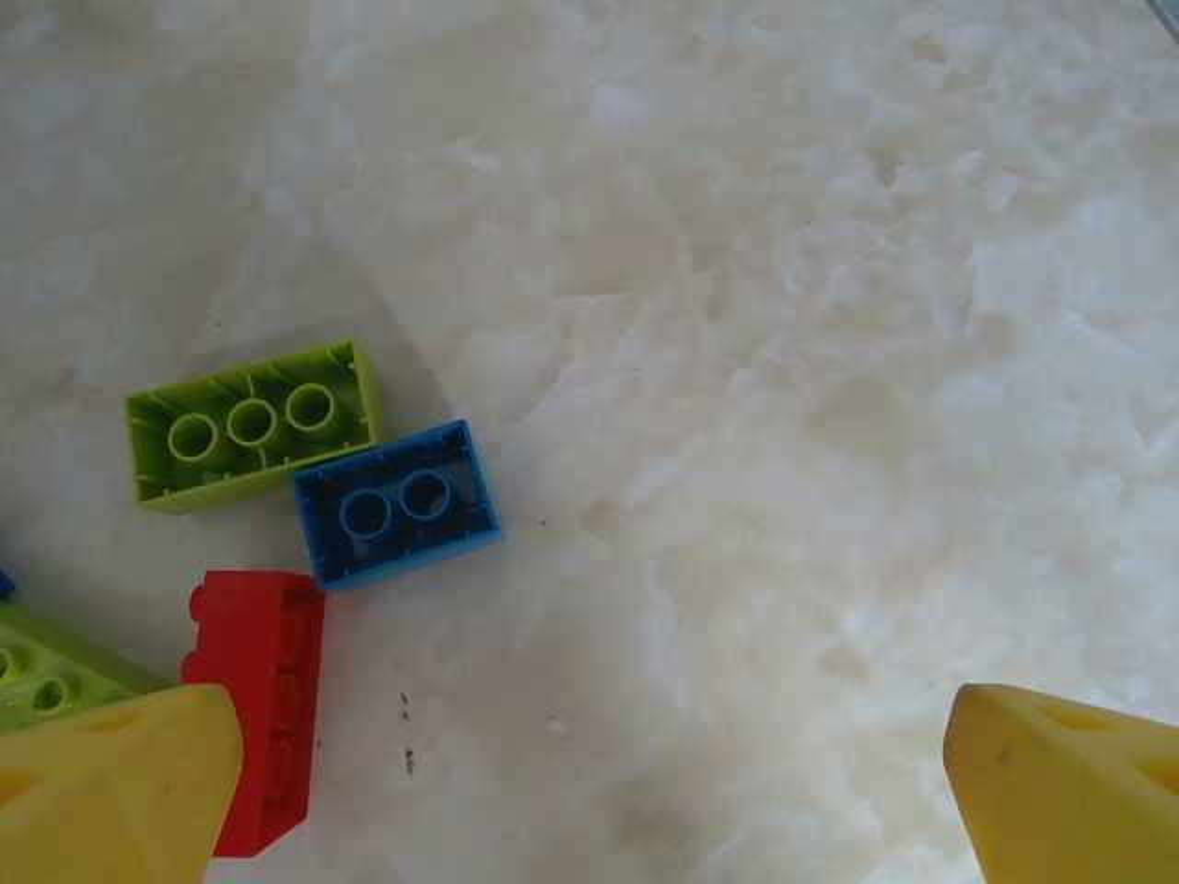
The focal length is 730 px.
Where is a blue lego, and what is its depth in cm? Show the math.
Position in the image: (395, 507)
Edge pixels: (375, 448), (414, 567)
Apparent span = √((414 - 375)² + (567 - 448)²) = 125 px
Real span ≈ 3.3 cm
Depth = focal length × real span / apparent span = 730 × 3.3 / 125 = 19.3 cm
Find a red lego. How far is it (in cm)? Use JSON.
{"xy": [260, 617], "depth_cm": 17.2}
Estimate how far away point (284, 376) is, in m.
0.199
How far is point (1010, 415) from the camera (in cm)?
21.7
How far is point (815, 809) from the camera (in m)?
0.192
